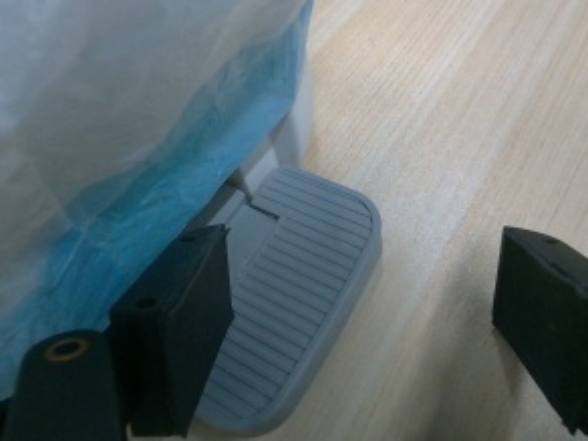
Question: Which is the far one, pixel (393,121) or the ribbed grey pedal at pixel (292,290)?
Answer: Probably pixel (393,121).

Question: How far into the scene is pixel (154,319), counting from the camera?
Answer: Around 63 millimeters.

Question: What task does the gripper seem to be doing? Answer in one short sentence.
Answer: It seems to be reaching for or pressing the ribbed pedal of a lined bin.

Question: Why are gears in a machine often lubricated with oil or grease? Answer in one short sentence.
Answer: Lubrication reduces friction and wear between the moving teeth.

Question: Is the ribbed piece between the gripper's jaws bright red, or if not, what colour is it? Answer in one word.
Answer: Grey.

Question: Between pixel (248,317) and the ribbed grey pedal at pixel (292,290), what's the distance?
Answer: My estimate is 13 millimeters.

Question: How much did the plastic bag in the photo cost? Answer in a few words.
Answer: Can't tell from the photo.

